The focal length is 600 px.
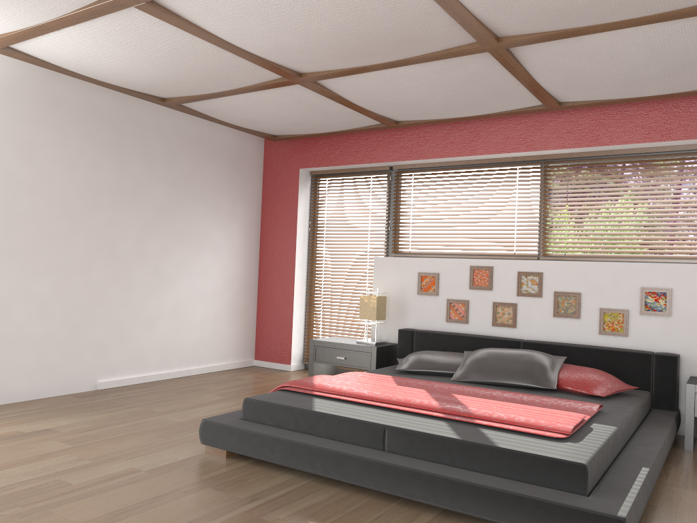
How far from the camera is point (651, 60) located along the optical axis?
11.3 ft

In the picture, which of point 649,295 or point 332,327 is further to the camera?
point 332,327

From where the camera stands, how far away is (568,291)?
468 centimetres

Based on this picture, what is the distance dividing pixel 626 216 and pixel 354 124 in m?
2.39

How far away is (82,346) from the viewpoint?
4797 millimetres

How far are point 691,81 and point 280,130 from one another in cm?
337

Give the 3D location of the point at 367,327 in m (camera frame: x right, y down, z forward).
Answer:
(0.17, 0.59, 5.39)

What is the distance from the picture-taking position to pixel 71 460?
3.15m

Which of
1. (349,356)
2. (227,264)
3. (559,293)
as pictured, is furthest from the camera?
(227,264)

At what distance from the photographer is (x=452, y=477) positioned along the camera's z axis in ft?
8.38

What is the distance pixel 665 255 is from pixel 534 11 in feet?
8.25

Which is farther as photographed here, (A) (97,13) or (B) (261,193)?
(B) (261,193)

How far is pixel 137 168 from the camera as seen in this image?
519cm

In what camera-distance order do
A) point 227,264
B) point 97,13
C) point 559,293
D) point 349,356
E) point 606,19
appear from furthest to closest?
point 227,264, point 349,356, point 559,293, point 97,13, point 606,19

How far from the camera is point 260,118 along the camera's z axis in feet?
16.9

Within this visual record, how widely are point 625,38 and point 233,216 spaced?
404 centimetres

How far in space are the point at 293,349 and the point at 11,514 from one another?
3916 millimetres

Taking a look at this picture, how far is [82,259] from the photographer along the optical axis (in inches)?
188

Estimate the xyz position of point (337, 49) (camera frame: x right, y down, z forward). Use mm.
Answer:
(-65, -1230, 3501)

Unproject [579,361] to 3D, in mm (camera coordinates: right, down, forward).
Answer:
(1698, 733, 4435)

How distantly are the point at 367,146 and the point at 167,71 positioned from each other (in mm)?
2310

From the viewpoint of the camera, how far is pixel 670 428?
364cm

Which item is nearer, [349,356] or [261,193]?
[349,356]
